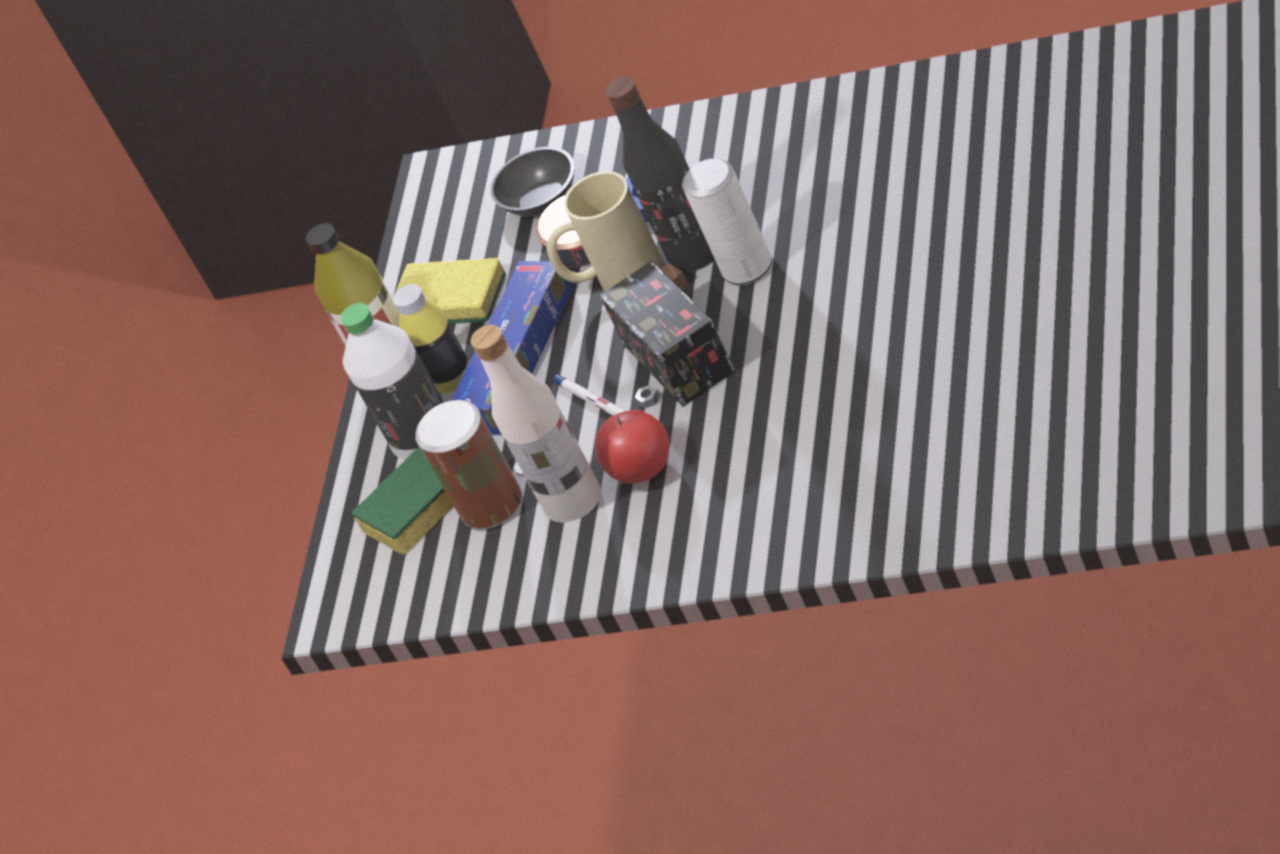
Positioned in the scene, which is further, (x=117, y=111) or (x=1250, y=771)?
(x=117, y=111)

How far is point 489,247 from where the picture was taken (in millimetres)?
3581

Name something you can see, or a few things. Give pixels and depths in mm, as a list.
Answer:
- bottle (431, 338): 3391 mm

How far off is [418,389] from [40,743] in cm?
143.3

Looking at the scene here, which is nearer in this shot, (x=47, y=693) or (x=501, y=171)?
(x=501, y=171)

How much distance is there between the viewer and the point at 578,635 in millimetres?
3184

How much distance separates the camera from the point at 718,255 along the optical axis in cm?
337.6

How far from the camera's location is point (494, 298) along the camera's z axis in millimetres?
3513

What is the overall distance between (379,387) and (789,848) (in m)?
0.973

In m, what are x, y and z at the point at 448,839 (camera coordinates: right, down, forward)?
(-0.238, 0.513, 4.194)

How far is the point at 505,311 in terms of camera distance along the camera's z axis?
343.8 cm

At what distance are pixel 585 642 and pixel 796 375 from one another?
1.129 metres

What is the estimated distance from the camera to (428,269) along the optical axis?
11.648 ft

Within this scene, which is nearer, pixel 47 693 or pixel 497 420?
pixel 497 420

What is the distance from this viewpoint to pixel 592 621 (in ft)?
10.386

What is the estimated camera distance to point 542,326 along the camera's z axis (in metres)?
3.434

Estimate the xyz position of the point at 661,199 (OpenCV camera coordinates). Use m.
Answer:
(0.022, -0.228, 3.373)

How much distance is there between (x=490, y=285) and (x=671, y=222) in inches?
8.85
